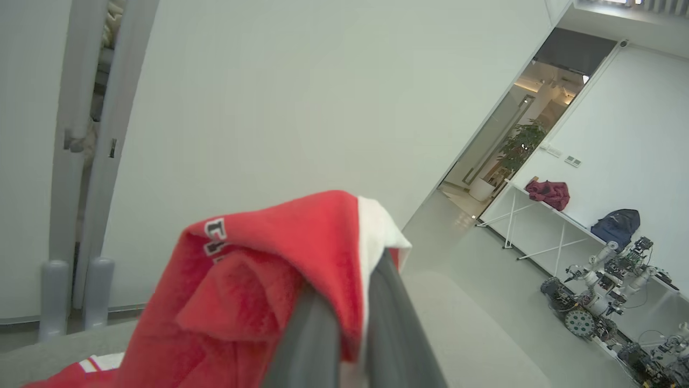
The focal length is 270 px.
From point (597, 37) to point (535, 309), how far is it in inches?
109.68

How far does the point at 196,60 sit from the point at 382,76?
1.239 ft

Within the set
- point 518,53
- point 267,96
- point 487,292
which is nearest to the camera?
point 267,96

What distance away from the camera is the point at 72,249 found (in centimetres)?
46.7

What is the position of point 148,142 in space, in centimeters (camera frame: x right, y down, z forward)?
(-32.8, -8.5, 43.6)

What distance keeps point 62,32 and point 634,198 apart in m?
3.570

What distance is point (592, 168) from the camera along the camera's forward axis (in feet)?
8.251

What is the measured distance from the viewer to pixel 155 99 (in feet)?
1.334

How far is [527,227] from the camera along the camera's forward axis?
9.689 feet

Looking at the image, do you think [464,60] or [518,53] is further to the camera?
[518,53]

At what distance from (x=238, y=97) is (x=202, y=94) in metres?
0.057

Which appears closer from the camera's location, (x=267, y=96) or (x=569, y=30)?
(x=267, y=96)

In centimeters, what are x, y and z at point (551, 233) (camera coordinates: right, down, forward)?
(221.5, 42.4, 277.7)

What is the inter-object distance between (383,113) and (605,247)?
2.942 metres

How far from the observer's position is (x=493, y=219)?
3236 mm

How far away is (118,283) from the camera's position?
1.823ft

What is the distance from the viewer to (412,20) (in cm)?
54.8

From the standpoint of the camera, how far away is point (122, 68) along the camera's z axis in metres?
0.366

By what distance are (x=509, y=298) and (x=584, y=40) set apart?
277.8 centimetres

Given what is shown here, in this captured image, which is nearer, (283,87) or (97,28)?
(97,28)

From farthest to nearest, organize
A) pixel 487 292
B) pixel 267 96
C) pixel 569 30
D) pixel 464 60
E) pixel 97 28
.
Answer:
1. pixel 569 30
2. pixel 487 292
3. pixel 464 60
4. pixel 267 96
5. pixel 97 28

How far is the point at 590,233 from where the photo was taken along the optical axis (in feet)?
8.049

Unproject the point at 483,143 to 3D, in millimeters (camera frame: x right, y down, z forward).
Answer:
(2039, -724, 3845)
